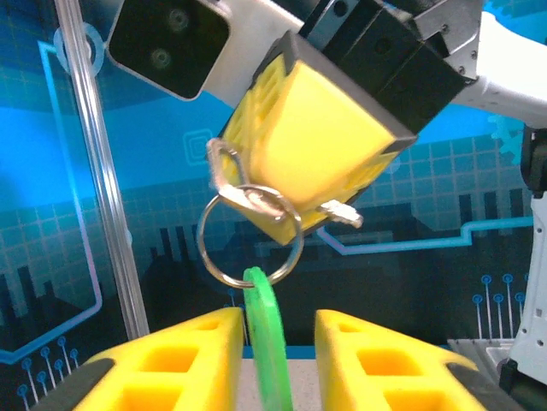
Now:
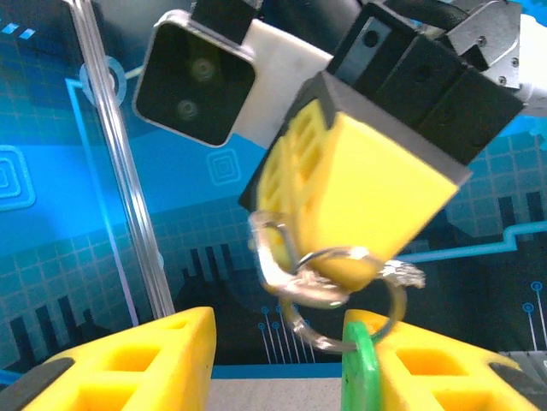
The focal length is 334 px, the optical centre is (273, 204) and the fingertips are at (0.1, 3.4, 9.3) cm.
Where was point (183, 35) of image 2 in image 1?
out of view
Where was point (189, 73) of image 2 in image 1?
[164, 21]
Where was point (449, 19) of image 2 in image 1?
[417, 5]
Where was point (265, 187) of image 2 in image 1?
[230, 133]
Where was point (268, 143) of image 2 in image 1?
[237, 102]
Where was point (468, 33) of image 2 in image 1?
[433, 20]
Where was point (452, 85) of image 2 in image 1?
[407, 58]
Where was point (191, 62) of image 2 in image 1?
[166, 10]
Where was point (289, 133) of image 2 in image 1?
[255, 87]
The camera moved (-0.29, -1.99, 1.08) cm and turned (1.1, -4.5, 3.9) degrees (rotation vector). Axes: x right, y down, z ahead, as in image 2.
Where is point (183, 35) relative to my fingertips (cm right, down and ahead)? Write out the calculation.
Match in image 1: out of view, so can't triangulate
Estimated depth ≈ 12.2 cm
Right of the camera = (x - centre x) * depth / focal length = (183 - 273) * 12.2 / 334 = -3.3 cm
Down from the camera = (y - centre y) * depth / focal length = (35 - 204) * 12.2 / 334 = -6.2 cm
Offset = (right, down, depth) - fingertips = (-3.3, -6.2, 12.2) - (0.1, 3.4, 9.3) = (-3.4, -9.6, 2.9) cm
Would the fingertips close on that exact spot? no
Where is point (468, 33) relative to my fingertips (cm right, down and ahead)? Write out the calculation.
Match in image 1: (433, 20)
Lens distortion: small
With the camera's turn undone = (433, 20) rotated by (-1.1, 4.5, -3.9) degrees = (451, 9)
Parallax in y = 9 - 33 = -24 px
Pixels from centre = 9 - 204 = -195 px
Depth = (focal length * move down - pixels from centre * move ahead) / parallax = (334 * (-1.99) - (-195) * 1.08) / (-24) = (-664.66 - (-210.6)) / (-24) = -454.06 / (-24) = 18.9 cm
Right of the camera ≈ 11.2 cm
Down from the camera ≈ -9.8 cm
Offset = (right, down, depth) - fingertips = (11.2, -9.8, 18.9) - (0.1, 3.4, 9.3) = (11.1, -13.2, 9.6) cm
Would the fingertips close on that exact spot? no
